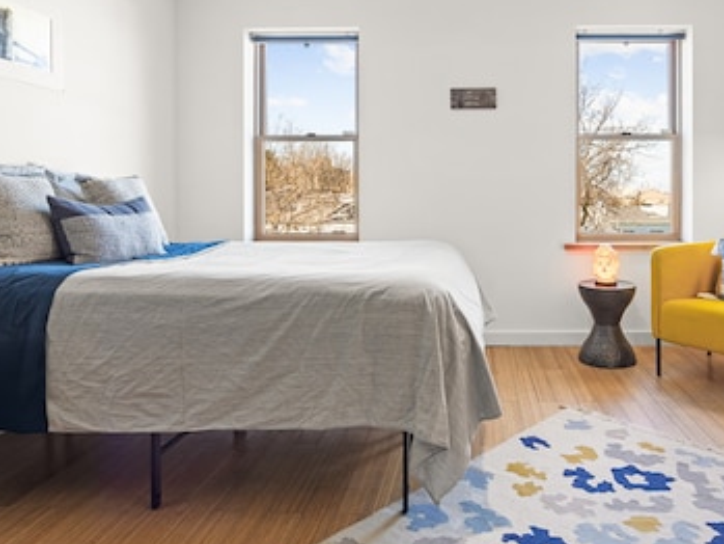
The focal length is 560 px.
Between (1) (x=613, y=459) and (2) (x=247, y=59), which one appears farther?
(2) (x=247, y=59)

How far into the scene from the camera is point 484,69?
13.2 ft

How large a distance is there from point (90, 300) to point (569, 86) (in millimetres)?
3393

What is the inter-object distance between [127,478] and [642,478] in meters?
1.97

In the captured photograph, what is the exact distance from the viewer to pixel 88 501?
2231 mm

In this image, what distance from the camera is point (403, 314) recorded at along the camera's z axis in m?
1.78

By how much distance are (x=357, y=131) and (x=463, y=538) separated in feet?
10.4

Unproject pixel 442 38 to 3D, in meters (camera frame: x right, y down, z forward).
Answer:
(0.62, -1.74, 4.05)

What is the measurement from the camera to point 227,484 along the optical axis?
2.26m

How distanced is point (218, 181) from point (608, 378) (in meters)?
3.13

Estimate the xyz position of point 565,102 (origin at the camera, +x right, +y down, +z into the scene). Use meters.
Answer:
(1.52, -1.26, 3.91)

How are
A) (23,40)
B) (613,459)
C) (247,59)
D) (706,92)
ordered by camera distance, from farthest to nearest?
(247,59) → (706,92) → (23,40) → (613,459)

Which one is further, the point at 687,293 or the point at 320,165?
the point at 320,165

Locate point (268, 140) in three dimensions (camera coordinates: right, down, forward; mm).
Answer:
(-678, -1036, 4528)

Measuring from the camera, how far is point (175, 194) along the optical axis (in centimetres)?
451

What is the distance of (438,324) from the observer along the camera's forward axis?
1746 mm

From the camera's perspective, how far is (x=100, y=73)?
3.64 metres

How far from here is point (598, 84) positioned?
4013mm

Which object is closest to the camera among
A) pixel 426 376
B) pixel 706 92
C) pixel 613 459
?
pixel 426 376

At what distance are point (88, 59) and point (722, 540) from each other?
3.87m

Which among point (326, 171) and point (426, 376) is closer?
point (426, 376)

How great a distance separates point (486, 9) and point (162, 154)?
8.48ft

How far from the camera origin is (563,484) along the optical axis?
6.52 feet
